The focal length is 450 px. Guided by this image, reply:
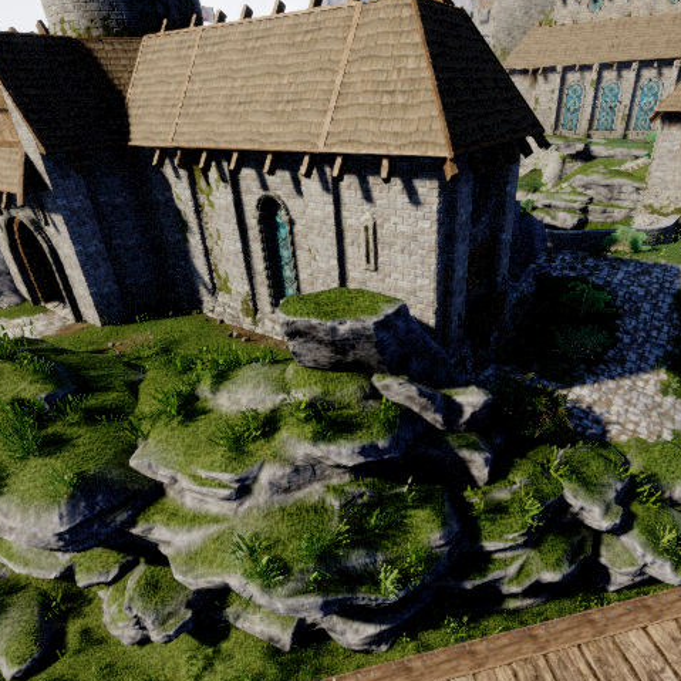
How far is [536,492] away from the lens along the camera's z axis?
34.6 feet

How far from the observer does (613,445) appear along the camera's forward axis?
12542 mm

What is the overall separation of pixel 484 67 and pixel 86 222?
13.4 meters

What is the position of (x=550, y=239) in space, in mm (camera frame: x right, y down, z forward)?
(10968, -5211, 22862)

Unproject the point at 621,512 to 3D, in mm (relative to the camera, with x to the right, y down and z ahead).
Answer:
(6804, 4161, 10385)

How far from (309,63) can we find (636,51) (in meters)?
38.3

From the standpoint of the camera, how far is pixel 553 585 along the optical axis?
422 inches

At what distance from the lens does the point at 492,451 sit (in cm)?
1094

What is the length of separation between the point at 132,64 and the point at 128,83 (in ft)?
2.15

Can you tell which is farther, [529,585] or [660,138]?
[660,138]

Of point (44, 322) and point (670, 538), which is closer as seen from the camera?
point (670, 538)

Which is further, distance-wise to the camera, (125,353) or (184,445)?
(125,353)

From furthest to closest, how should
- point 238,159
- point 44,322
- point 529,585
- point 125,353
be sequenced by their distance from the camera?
point 44,322 → point 125,353 → point 238,159 → point 529,585

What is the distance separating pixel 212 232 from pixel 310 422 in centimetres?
915

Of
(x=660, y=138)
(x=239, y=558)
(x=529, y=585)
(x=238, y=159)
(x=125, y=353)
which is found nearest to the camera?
(x=239, y=558)

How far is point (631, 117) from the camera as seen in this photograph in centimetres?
3774

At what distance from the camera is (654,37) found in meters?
35.2

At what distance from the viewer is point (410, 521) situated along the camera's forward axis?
954cm

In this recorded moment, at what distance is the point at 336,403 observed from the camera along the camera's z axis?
10.1 m

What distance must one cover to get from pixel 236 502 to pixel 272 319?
295 inches

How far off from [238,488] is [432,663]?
5559 mm

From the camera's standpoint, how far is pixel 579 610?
1052 cm

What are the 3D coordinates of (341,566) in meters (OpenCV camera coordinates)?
(0.06, 4.53, 9.06)
